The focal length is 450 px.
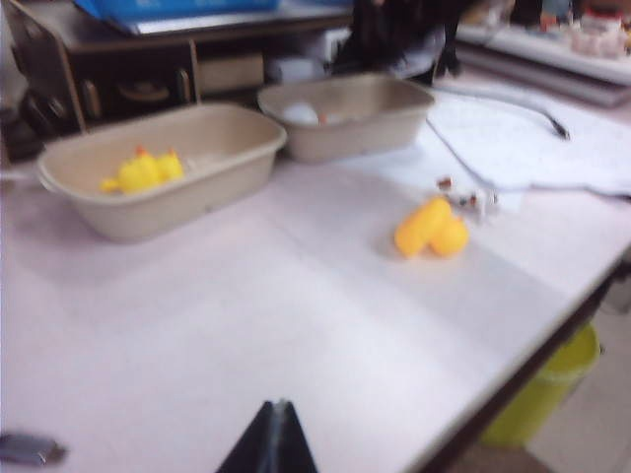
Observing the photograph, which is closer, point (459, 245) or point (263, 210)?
point (459, 245)

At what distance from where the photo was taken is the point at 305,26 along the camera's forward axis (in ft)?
1.522

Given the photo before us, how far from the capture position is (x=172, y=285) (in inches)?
11.54

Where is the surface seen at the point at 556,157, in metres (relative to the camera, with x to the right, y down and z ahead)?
(0.250, -0.087, 0.484)

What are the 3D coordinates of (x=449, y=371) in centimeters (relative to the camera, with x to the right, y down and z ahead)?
(7.0, 7.5, 25.2)

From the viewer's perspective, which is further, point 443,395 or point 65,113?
point 65,113

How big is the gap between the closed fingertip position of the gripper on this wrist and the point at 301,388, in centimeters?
14.8

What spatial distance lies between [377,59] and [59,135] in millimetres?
364

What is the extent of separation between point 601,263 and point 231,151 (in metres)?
0.329

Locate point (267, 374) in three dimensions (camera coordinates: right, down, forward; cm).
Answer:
(-3.0, 7.4, 24.2)

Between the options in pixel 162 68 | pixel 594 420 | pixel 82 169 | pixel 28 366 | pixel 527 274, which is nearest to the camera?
pixel 28 366

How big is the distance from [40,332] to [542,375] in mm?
809

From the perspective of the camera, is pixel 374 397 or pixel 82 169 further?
pixel 82 169

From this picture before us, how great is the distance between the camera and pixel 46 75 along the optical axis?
1.283ft

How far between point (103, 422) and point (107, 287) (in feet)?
0.322

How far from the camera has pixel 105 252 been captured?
0.315m

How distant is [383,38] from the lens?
1.275 feet

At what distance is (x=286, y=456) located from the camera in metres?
0.079

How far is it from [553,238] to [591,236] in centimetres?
3.4

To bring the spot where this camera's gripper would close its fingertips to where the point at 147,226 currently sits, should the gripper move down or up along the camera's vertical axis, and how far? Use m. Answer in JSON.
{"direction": "up", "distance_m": 0.046}

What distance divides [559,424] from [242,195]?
98.5cm

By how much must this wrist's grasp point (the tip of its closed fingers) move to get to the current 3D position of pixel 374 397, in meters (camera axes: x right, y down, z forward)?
(0.036, 0.046, 0.141)

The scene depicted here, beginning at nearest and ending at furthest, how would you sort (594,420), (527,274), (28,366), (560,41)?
(28,366), (527,274), (560,41), (594,420)

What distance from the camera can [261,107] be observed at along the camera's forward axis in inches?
16.84

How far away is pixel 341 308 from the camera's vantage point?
0.933 ft

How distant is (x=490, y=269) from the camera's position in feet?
1.068

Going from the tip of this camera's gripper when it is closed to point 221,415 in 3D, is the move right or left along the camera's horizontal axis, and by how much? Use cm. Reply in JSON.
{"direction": "left", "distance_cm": 4.2}
